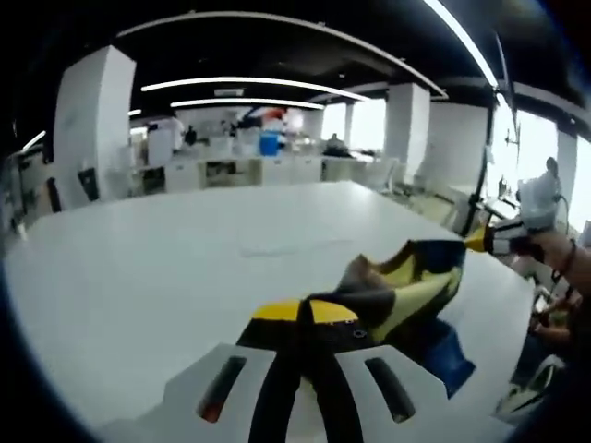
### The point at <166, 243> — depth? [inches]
Around 17 in.

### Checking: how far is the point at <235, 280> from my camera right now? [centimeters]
Around 36 cm.

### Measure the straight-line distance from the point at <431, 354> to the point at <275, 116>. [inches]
Around 254 in.

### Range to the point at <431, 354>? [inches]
Around 8 in.

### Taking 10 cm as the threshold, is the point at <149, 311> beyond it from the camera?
Yes.

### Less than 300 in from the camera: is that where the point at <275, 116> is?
Yes.

